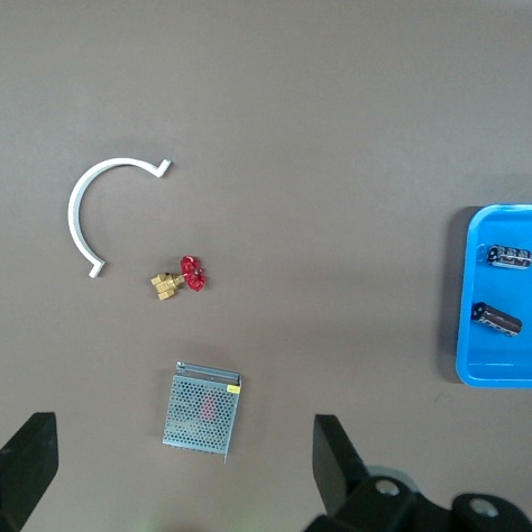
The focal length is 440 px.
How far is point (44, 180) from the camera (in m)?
0.630
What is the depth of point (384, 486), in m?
0.104
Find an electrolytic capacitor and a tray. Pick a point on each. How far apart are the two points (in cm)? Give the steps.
Electrolytic capacitor: pixel (484, 313), depth ~ 61.3 cm
Tray: pixel (531, 358), depth ~ 64.5 cm
Difference across the image ~ 11.5 cm
Depth difference = 64.5 - 61.3 = 3.2 cm
Straight-line distance = sqrt(difference across the image**2 + depth difference**2) = sqrt(11.5**2 + 3.2**2) = 11.9 cm
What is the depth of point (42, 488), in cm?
13.7
